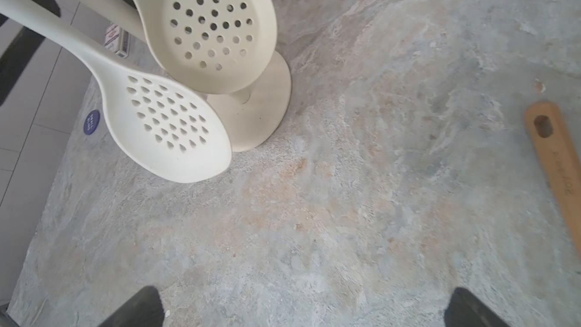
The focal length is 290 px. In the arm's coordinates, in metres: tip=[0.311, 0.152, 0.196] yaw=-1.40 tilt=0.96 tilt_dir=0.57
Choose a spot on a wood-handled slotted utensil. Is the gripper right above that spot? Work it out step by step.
Wood-handled slotted utensil: pixel (546, 125)
Going straight down, the gripper lands at: (408, 277)
Error right in the picture ≈ 0.116 m
Error up in the picture ≈ 0.101 m
Picture right, in the arm's axes = (cos(yaw), sin(yaw)) = (cos(-1.40), sin(-1.40)) = (0.170, -0.985)
Picture up, in the arm's axes = (-sin(yaw), cos(yaw)) = (0.985, 0.170)
Move = error right * picture right + error up * picture up = 0.116 * (0.170, -0.985) + 0.101 * (0.985, 0.170) = (0.119, -0.097) m
New position = tip + move = (0.311, 0.152) + (0.119, -0.097) = (0.430, 0.055) m
Distance to move = sqrt(0.119^2 + (-0.097)^2) = 0.154 m
Lined up (within 0.02 m)? 0.154 >= 0.02, so no
